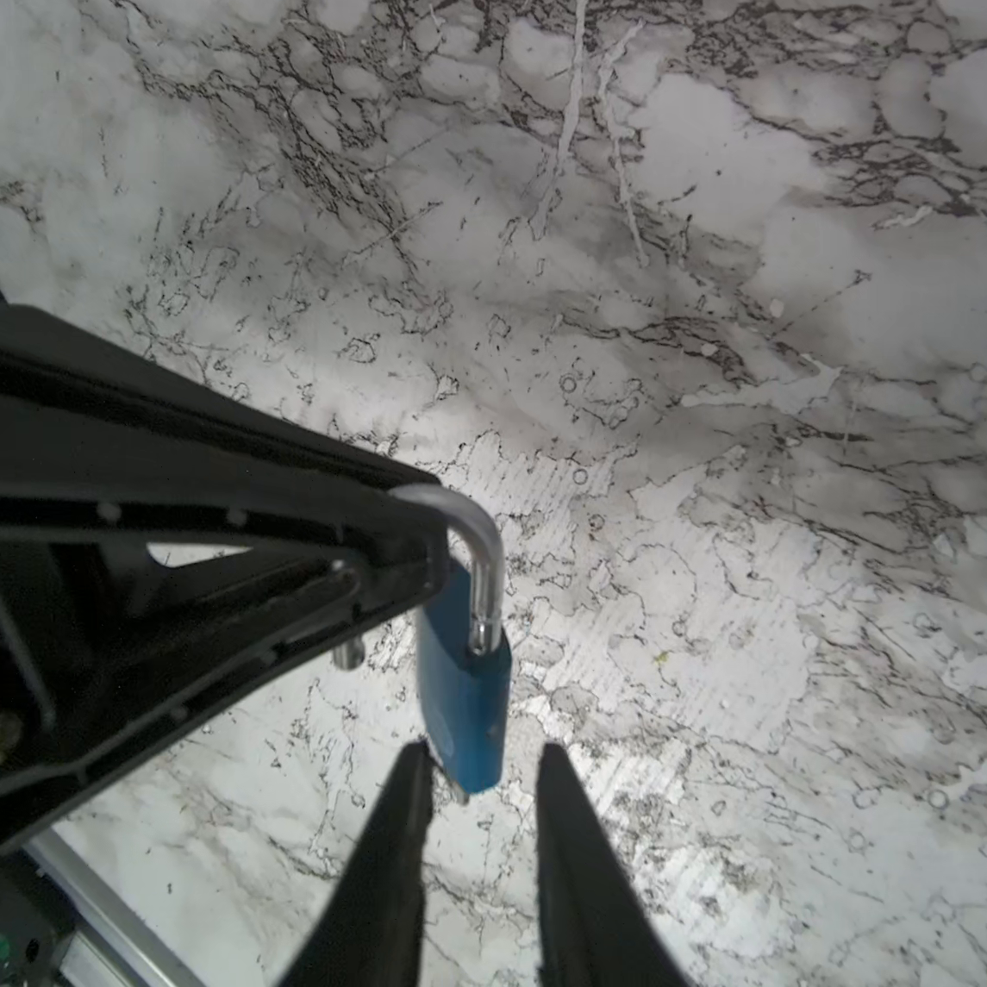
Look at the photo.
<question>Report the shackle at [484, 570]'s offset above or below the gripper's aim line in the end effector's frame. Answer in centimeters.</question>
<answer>Up 2.6 cm.</answer>
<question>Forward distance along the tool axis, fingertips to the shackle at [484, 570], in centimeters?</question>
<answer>1.8 cm.</answer>
